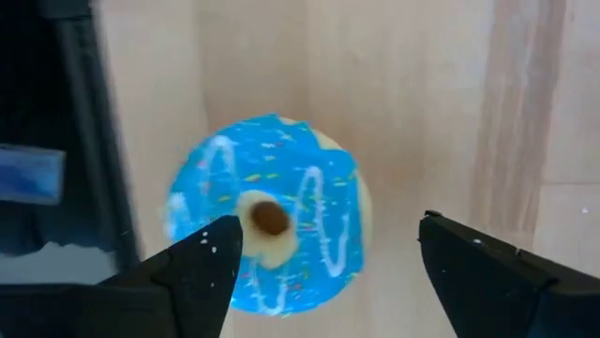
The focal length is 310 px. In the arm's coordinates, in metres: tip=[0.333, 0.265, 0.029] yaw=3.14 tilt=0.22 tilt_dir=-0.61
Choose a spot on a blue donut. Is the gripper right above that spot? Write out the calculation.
Blue donut: at (267, 225)
Where the gripper would land: (330, 222)
Error right in the image: about -0.026 m
Error up in the image: about -0.007 m
Image right, in the arm's axes = (cos(yaw), sin(yaw)) = (cos(3.14), sin(3.14)) = (-1.000, 0.002)
Image up, in the arm's axes = (-sin(yaw), cos(yaw)) = (-0.002, -1.000)
Move = error right * image right + error up * image up = -0.026 * (-1.000, 0.002) + (-0.007) * (-0.002, -1.000) = (0.026, 0.007) m
New position = tip + move = (0.333, 0.265) + (0.026, 0.007) = (0.359, 0.272) m
Distance to move = sqrt(0.026^2 + 0.007^2) = 0.027 m
Lined up (within 0.02 m)? 0.027 >= 0.02, so no
